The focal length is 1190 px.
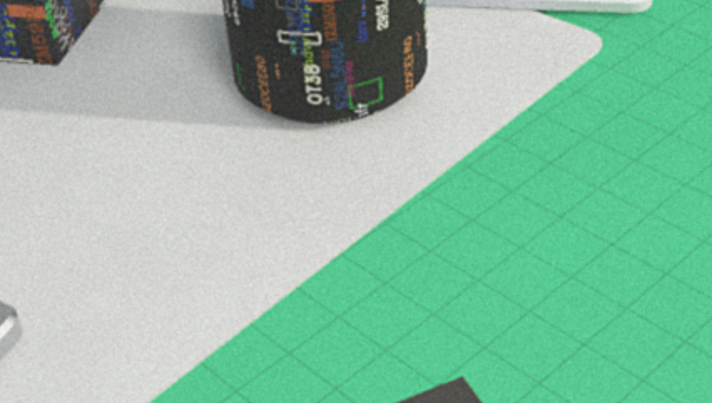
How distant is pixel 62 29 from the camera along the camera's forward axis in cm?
55.7

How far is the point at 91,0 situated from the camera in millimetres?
584

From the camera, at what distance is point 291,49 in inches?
18.87

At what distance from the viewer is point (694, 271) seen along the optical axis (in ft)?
1.399

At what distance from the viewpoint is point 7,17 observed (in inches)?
21.47

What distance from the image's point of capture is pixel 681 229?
44.4cm
